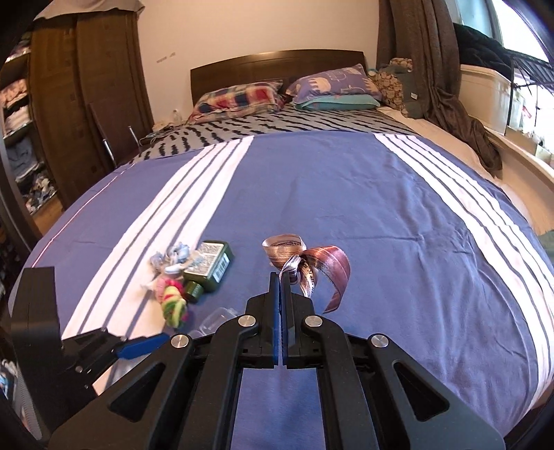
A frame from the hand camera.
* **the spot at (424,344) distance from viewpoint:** 14.5 centimetres
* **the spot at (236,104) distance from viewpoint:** 125.9 centimetres
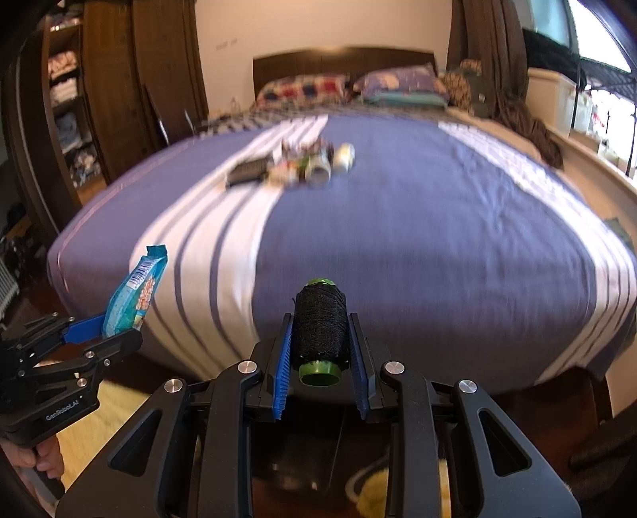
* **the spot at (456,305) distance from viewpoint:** 20.3 centimetres
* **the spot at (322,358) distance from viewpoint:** 9.9 centimetres
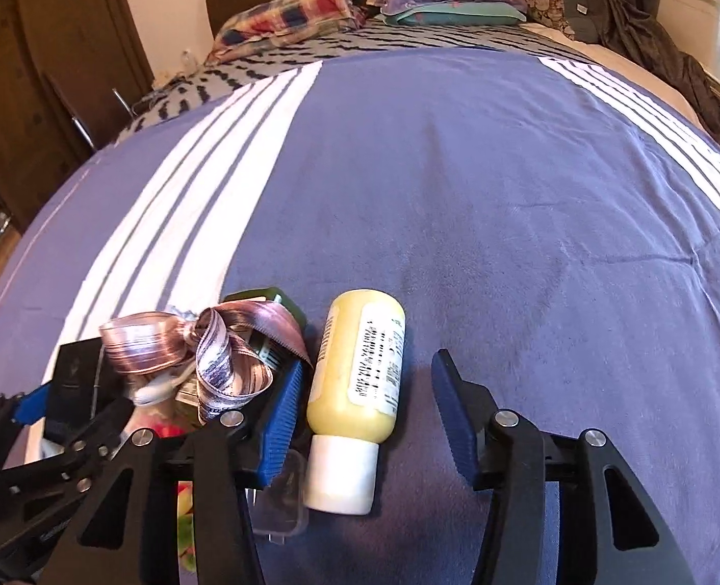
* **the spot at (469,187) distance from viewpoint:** 18.9 centimetres
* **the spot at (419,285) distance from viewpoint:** 14.9 centimetres
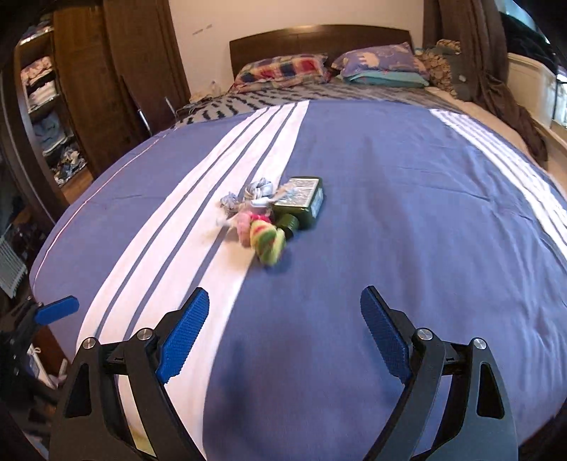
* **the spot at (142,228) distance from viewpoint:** 28.3 centimetres
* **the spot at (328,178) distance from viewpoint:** 28.4 centimetres
